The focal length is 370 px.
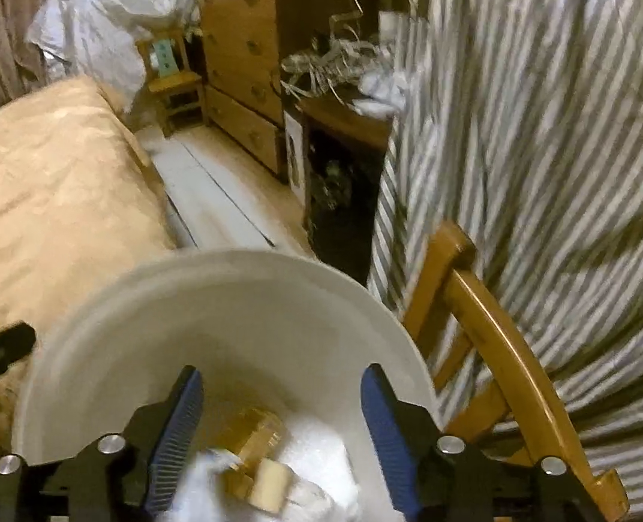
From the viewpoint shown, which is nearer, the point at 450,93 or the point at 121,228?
the point at 121,228

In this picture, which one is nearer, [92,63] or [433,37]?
[433,37]

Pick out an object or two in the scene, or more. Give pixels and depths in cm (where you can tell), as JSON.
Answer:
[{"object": "small tan block", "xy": [268, 485]}, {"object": "wooden chair", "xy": [493, 326], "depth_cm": 24.4}, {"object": "yellowish wrapper", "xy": [256, 428]}, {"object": "striped cloth", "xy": [583, 140]}, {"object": "white bucket", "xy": [223, 302], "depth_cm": 26.3}]

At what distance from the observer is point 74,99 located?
0.74 meters

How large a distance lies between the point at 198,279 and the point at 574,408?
0.51 meters

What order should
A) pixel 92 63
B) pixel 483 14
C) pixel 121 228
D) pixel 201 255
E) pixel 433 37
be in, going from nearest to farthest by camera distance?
pixel 201 255
pixel 121 228
pixel 483 14
pixel 433 37
pixel 92 63

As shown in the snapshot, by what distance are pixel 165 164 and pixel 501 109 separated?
1.46 metres

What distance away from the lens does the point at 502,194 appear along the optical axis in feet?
1.48

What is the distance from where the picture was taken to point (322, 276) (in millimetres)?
247

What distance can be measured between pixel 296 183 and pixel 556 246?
94.5 cm

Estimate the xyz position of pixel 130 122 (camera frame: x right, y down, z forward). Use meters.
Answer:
(-1.035, -0.785, 1.726)

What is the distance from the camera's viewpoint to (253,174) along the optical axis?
4.677 feet

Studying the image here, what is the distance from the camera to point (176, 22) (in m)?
1.54

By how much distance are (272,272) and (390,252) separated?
17.62 inches

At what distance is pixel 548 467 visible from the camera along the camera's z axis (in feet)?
0.21

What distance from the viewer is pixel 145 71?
5.324ft

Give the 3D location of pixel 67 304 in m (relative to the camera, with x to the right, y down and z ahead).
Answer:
(-0.214, 0.035, 0.255)

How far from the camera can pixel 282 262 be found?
24.9 centimetres
